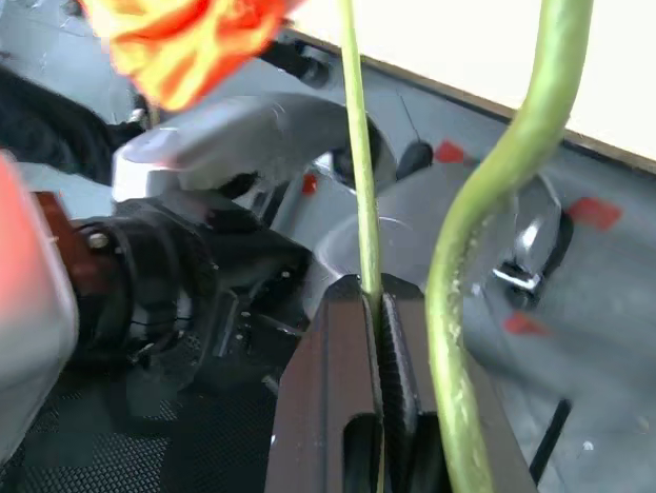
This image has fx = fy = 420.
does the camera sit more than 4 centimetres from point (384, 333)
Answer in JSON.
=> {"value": true}
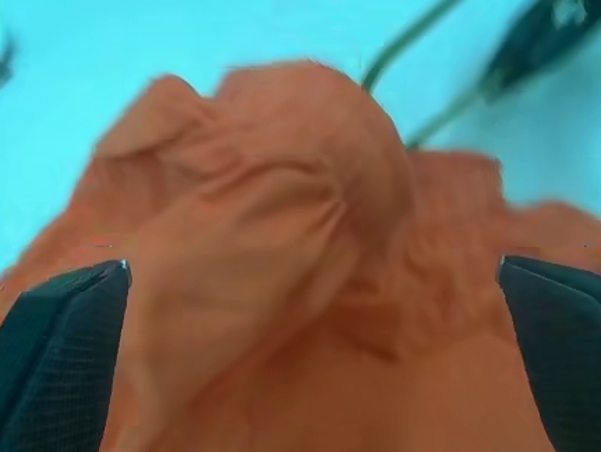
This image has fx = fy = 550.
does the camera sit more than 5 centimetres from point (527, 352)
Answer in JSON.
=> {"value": true}
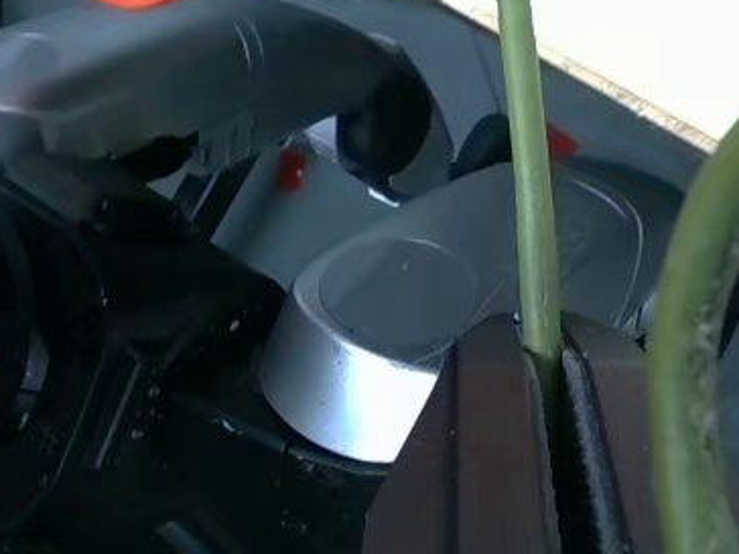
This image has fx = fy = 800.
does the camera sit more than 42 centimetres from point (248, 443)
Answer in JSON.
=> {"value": false}
